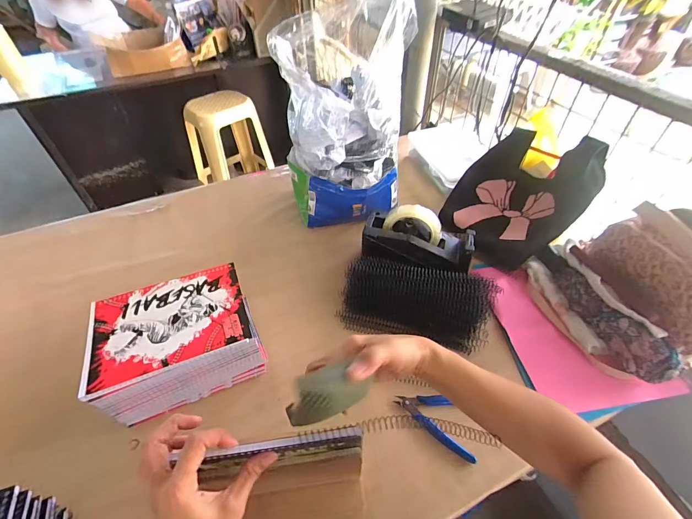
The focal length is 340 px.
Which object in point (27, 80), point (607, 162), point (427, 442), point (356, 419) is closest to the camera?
point (427, 442)

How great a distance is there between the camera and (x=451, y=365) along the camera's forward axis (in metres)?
0.368

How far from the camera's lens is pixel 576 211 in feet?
2.184

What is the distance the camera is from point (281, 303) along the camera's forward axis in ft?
2.117

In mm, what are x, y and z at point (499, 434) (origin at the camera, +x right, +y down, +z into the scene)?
(170, 193, 374)

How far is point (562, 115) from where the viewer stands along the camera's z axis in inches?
28.60

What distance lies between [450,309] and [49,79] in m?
2.486

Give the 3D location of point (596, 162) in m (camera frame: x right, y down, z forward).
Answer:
(0.478, -0.184, 0.643)

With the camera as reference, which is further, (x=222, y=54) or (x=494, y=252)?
(x=222, y=54)

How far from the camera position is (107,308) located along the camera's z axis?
505 mm

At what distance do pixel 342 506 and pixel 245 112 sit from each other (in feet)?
7.118

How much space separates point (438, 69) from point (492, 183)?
0.492 metres

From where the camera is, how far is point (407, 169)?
3.295 feet

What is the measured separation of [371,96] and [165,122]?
97.46 inches

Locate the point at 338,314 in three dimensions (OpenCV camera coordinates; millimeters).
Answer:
(-15, 101, 617)

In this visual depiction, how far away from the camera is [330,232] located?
2.612ft

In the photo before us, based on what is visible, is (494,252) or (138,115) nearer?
(494,252)

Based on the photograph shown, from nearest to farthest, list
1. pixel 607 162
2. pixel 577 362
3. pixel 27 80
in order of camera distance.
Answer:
1. pixel 577 362
2. pixel 607 162
3. pixel 27 80

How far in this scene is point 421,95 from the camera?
41.75 inches

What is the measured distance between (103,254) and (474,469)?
2.706 ft

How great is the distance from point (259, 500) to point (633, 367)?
1.892 feet

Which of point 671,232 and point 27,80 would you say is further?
point 27,80

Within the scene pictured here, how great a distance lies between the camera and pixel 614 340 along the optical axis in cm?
54.0
